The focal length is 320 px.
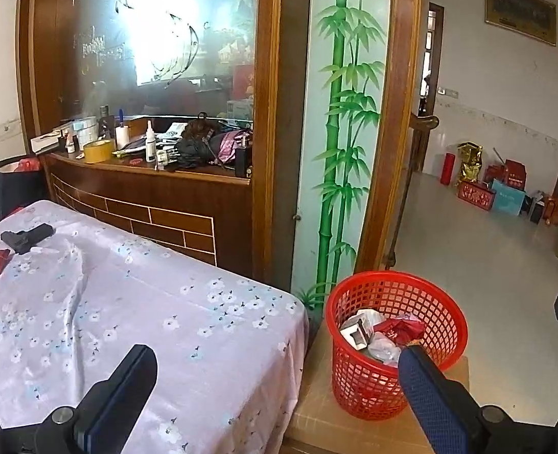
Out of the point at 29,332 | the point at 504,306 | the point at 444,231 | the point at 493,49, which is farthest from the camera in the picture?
the point at 493,49

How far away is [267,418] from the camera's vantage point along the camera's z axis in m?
0.37

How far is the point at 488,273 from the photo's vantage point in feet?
6.28

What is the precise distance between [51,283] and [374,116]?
0.74 meters

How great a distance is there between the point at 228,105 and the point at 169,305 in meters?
0.56

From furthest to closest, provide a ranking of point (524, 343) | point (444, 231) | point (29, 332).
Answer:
point (444, 231), point (524, 343), point (29, 332)

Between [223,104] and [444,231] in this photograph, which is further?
[444,231]

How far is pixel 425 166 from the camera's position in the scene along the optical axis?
12.345ft

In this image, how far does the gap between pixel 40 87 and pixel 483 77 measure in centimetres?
418.4

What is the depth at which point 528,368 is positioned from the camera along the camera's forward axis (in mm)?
1148

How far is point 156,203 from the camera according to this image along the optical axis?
816 mm

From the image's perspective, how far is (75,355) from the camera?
1.121 ft

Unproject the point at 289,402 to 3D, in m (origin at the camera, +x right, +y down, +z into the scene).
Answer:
(0.018, 0.273, 0.438)

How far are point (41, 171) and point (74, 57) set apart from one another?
0.57m

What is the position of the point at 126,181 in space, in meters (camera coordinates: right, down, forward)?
(-0.432, -0.138, 0.820)

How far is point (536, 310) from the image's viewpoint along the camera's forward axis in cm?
155.0

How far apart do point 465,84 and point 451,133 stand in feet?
2.24

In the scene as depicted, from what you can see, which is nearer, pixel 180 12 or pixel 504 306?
pixel 180 12

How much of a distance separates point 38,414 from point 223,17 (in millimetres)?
905

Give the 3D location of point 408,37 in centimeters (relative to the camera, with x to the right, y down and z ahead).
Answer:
(20.8, -31.5, 41.6)

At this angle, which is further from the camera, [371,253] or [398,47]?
[371,253]

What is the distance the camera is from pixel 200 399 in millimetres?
315

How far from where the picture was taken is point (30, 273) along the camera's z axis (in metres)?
0.50
